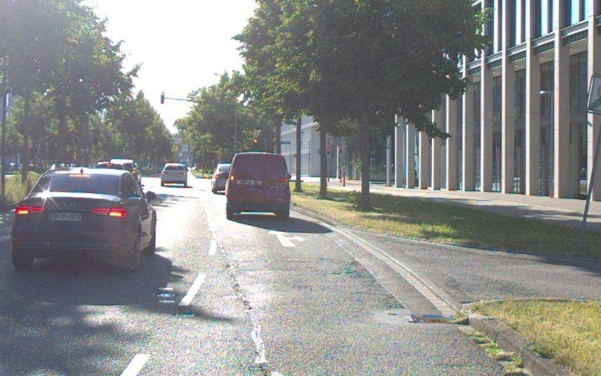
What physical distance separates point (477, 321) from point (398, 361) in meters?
2.31

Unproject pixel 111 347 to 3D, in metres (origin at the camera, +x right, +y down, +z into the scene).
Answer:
(-1.60, 1.28, 8.34)

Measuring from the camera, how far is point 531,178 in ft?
157

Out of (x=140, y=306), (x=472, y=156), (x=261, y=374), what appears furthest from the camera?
(x=472, y=156)

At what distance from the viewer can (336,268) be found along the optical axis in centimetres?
1514

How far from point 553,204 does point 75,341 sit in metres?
31.1

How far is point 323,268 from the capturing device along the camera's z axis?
49.4 feet

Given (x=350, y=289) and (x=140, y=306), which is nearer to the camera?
(x=140, y=306)

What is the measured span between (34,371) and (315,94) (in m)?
35.2

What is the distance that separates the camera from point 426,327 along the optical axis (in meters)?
9.78

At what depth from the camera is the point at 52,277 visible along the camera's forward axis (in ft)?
43.3

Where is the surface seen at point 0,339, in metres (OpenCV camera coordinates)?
(-2.60, 1.25, 8.55)

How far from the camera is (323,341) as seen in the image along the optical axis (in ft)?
28.7

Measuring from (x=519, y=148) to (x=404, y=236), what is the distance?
36.2m

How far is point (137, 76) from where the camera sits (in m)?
60.6

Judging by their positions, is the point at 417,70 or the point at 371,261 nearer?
the point at 371,261

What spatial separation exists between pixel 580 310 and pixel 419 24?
19.4 metres

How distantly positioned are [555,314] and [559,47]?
3586cm

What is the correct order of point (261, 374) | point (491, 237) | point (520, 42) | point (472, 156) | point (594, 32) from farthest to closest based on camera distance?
1. point (472, 156)
2. point (520, 42)
3. point (594, 32)
4. point (491, 237)
5. point (261, 374)

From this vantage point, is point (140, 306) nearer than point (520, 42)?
Yes

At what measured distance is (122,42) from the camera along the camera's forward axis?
60626 millimetres

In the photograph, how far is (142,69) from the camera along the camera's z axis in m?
60.9

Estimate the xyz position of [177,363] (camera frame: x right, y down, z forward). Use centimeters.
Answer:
(-96, 131, 774)
